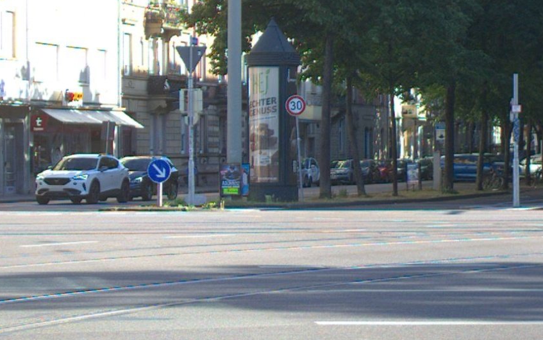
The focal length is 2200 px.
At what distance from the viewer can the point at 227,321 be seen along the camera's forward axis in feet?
56.1

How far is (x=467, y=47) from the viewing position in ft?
246

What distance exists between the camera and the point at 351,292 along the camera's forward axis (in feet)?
65.1

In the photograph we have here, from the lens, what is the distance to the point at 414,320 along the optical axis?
17.3 m

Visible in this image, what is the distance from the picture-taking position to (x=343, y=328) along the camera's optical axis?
16.7 metres

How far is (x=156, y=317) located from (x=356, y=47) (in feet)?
186

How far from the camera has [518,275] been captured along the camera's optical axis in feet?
73.9

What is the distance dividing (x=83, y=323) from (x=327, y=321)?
1.91m

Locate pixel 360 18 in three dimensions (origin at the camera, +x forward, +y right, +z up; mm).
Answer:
(68477, 2772, 4699)

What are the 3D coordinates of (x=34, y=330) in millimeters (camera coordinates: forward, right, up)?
(16217, -1748, -1173)

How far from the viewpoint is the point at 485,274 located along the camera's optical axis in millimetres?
22674

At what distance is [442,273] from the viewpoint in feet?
74.5

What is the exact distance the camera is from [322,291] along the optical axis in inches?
793

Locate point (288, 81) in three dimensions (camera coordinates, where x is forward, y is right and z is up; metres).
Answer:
(65.09, 0.50, 2.61)
